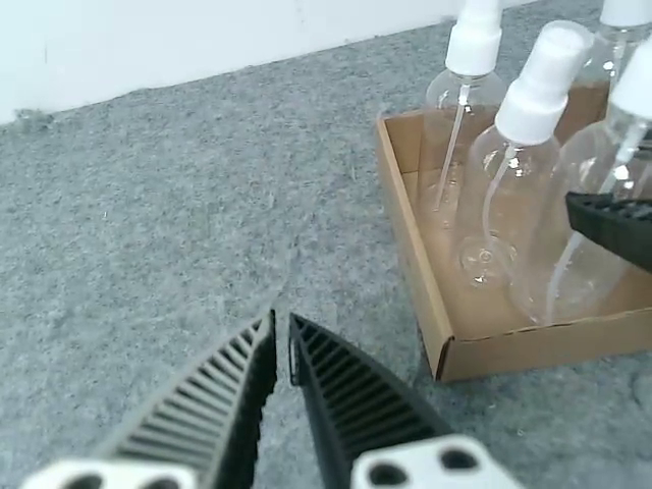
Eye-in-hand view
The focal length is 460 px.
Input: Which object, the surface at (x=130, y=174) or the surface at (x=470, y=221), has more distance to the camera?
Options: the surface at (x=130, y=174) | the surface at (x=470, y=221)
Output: the surface at (x=130, y=174)
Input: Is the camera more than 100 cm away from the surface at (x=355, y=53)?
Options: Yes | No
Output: No
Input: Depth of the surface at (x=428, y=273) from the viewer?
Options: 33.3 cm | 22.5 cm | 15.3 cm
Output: 22.5 cm
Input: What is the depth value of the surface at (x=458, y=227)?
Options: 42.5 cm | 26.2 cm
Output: 26.2 cm
